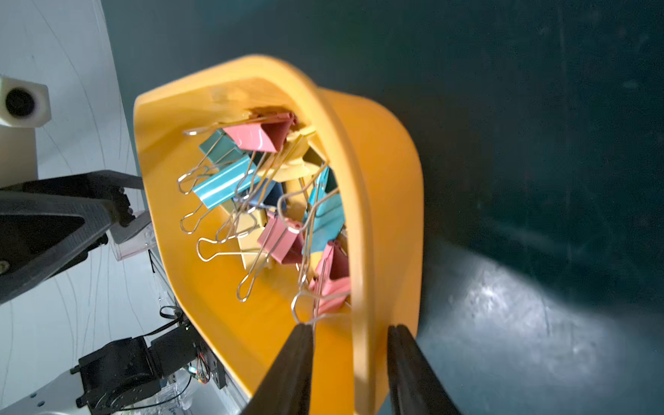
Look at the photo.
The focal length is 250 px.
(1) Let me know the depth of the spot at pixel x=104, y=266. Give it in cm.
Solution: 64.6 cm
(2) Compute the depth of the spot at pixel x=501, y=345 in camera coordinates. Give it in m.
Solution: 0.113 m
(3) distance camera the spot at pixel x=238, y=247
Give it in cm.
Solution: 25.8 cm
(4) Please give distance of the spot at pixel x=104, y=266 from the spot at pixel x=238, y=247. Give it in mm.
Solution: 608 mm
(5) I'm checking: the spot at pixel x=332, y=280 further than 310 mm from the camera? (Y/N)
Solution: N
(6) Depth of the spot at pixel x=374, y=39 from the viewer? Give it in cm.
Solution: 12.3 cm
